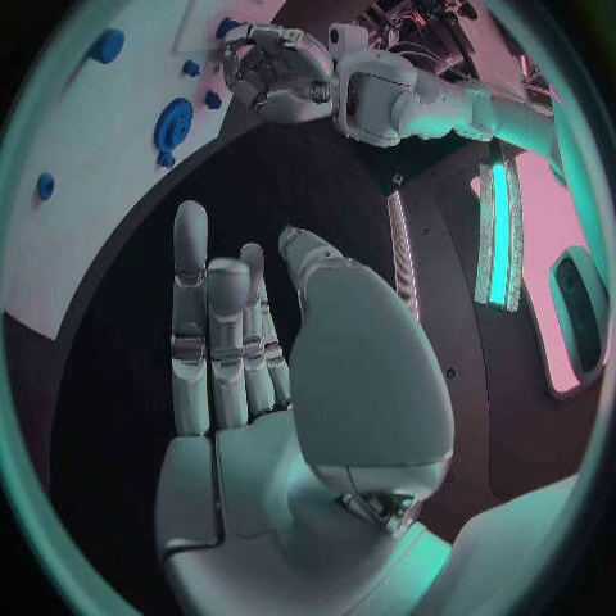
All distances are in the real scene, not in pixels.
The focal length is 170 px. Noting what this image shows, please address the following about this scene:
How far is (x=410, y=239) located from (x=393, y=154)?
3.590 ft

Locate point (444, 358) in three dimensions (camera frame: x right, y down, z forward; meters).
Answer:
(1.235, 0.357, 1.177)

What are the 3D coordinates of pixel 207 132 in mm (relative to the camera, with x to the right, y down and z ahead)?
(-177, -259, 225)

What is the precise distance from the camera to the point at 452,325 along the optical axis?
1.197 metres

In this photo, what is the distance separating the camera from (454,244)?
1324mm

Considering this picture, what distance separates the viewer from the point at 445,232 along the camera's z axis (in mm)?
1442

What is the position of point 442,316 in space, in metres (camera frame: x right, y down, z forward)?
(1.309, 0.066, 1.309)

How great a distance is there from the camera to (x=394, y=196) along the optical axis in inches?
90.20

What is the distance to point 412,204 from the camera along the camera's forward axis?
1945 millimetres

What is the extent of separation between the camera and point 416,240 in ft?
5.833

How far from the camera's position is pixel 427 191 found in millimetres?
1744

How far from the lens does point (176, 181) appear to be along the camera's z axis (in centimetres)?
24.3

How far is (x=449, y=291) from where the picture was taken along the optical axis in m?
1.292
